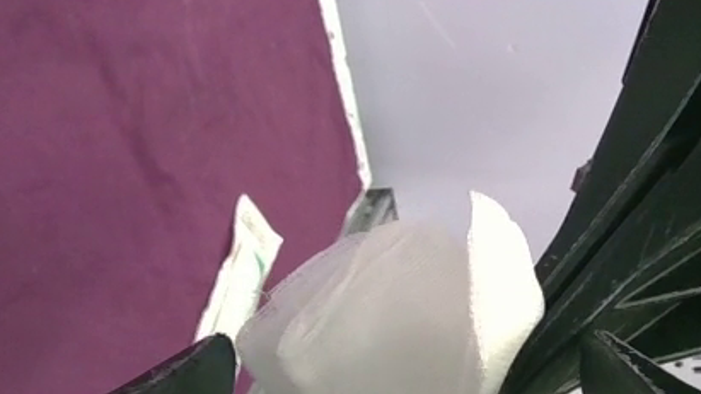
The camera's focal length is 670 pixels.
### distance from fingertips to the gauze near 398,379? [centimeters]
1.6 cm.

